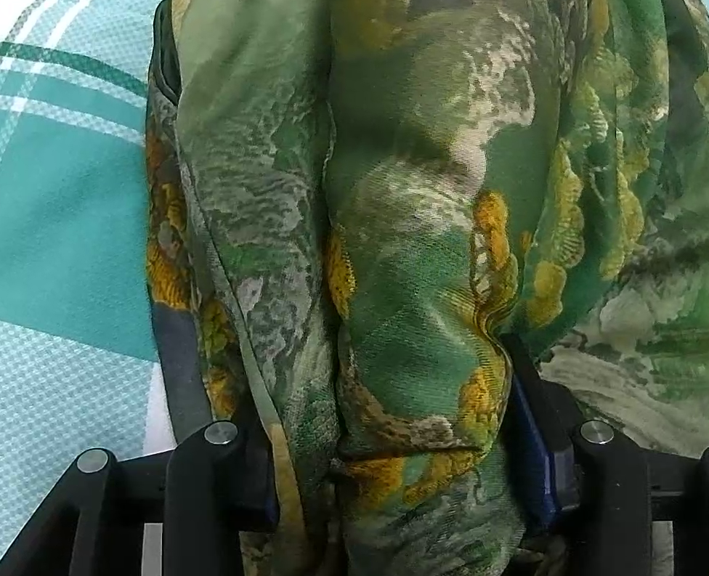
Question: From the camera's point of view, is pixel [126, 453] or pixel [358, 420] farther away? Answer in a sentence.
Answer: My answer is pixel [126, 453].

Question: please estimate depth for the large green garment at [477, 160]
Report lengths in inches. Tell me briefly.
Answer: Approximately 2.8 inches.

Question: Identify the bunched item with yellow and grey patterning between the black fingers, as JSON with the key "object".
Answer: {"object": "green patterned fabric"}

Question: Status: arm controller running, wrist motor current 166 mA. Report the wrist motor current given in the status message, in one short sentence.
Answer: The wrist motor current is 166 mA.

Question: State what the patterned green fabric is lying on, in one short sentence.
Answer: The patterned green fabric is lying on a teal and white checked cloth.

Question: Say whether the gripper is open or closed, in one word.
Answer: Open

Question: What's the 3D distance the large green garment at [477, 160] to pixel [358, 420]? Report lengths in inches. Tell me briefly.
Answer: Somewhere around 2.0 inches.

